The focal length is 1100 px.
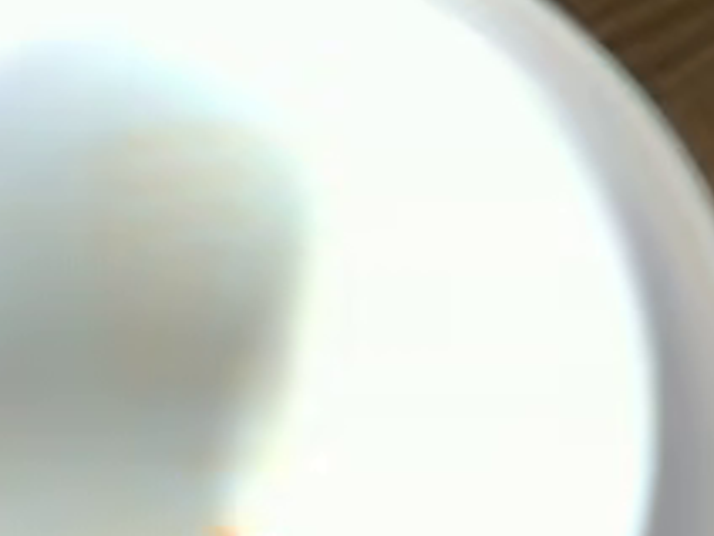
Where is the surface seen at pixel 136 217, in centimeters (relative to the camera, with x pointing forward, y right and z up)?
(20.0, -3.7, 0.9)

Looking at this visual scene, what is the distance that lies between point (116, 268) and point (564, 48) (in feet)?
0.28

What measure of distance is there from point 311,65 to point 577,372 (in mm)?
70

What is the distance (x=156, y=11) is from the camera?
0.20m

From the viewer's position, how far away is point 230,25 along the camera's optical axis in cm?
19.5

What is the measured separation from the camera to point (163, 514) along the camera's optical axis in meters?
0.20

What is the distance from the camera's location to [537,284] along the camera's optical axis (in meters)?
0.18

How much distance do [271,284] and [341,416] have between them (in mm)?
26

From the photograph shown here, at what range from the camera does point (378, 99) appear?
0.623 feet

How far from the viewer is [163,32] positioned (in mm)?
198

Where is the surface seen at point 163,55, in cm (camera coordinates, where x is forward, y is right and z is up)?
(19.8, -3.3, 3.7)

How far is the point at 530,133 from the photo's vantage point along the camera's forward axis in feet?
0.60

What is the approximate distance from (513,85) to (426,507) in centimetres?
7.3

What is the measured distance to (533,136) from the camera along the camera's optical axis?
0.18 metres

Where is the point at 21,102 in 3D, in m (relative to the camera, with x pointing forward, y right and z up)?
(0.204, -0.057, 0.029)

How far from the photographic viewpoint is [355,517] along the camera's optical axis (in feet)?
0.63

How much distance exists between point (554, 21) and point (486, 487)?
7.9 centimetres
